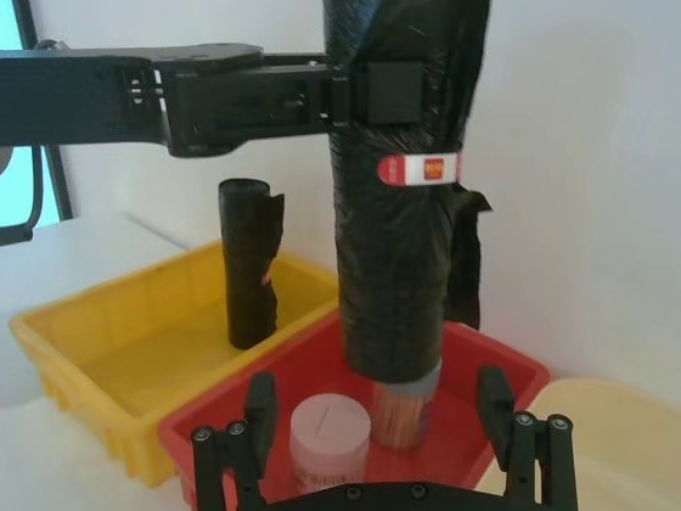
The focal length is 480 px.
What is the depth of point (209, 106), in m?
0.129
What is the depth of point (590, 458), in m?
0.386
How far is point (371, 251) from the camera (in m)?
0.176
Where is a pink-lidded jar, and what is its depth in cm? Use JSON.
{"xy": [331, 424], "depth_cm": 29.6}
